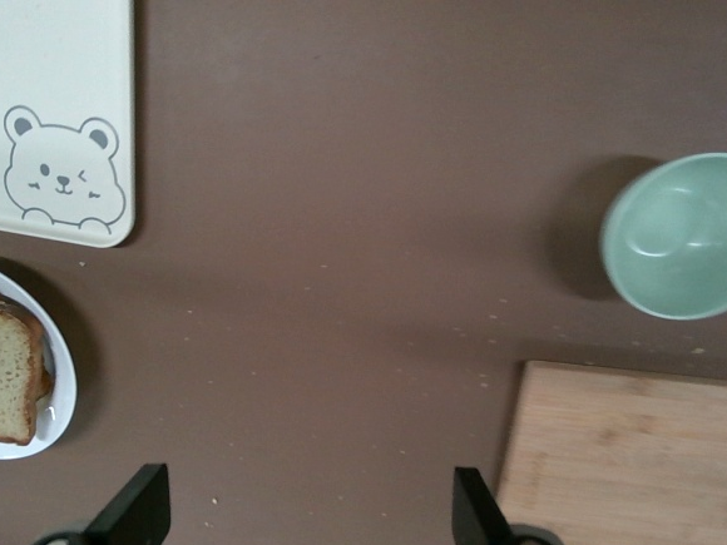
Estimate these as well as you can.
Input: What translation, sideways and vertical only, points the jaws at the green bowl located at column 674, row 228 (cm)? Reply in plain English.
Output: 26.8 centimetres right and 9.2 centimetres up to line up with the green bowl.
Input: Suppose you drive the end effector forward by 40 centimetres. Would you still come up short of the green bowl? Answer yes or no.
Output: No
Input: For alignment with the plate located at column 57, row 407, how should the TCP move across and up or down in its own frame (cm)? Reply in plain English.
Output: In the gripper's own frame, pointing the fingers straight at the plate located at column 57, row 407 calls for a shift of 28.2 centimetres left and 8.5 centimetres down.
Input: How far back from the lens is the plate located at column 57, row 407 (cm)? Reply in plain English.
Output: It's 49.0 centimetres away.
